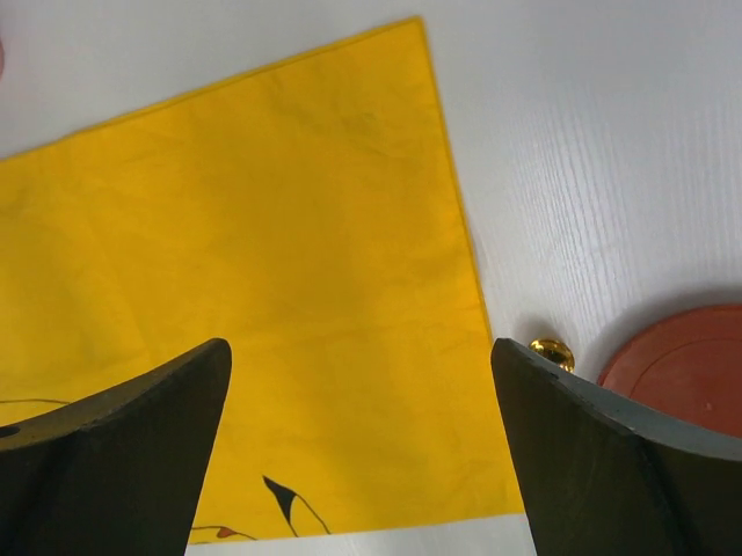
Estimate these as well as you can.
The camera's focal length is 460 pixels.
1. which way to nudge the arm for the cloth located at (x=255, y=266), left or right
Left, as far as I can tell.
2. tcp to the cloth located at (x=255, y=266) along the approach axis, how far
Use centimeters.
Roughly 14.7 centimeters ahead of the tips.
